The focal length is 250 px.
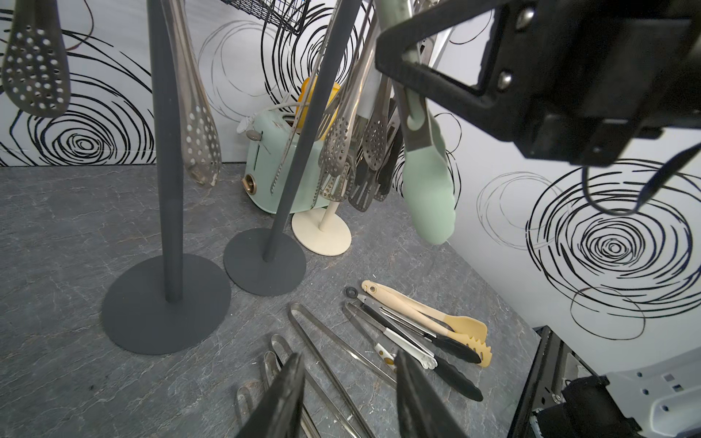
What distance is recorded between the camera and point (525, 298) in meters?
0.669

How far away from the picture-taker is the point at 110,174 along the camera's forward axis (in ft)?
1.394

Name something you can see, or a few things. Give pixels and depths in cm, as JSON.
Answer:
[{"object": "mint toaster", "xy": [266, 165], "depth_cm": 44.3}]

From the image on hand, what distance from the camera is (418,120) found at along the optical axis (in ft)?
0.470

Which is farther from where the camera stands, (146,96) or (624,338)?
(624,338)

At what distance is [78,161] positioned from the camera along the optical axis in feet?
1.421

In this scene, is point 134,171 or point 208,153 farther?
point 134,171

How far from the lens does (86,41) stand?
36.0 centimetres

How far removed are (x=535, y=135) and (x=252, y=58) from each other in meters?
0.564

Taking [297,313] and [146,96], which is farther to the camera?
[146,96]

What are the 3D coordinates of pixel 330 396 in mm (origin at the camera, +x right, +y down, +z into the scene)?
(-24, 220, 329)

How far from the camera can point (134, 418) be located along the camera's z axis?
244 millimetres

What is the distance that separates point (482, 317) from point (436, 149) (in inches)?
21.66

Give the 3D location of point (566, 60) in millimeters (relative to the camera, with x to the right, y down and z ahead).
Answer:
(87, -60, 98)

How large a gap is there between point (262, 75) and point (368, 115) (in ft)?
1.268

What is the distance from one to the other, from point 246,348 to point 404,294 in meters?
0.322

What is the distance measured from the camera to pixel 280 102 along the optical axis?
23.74 inches

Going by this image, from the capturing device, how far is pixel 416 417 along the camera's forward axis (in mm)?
66
